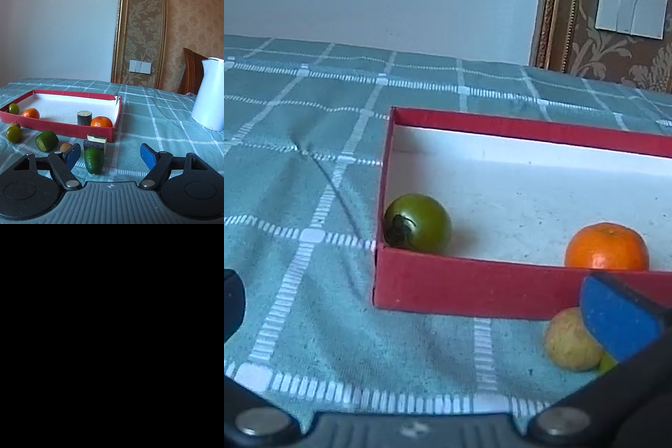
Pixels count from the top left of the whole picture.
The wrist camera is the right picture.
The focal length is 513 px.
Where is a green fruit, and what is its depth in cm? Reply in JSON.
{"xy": [417, 222], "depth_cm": 24.6}
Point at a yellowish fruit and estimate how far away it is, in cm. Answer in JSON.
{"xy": [572, 338], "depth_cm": 18.8}
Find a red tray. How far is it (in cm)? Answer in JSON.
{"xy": [568, 291], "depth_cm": 21.2}
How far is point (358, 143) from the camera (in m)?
0.398
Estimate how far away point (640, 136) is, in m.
0.394
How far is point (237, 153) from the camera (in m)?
0.353
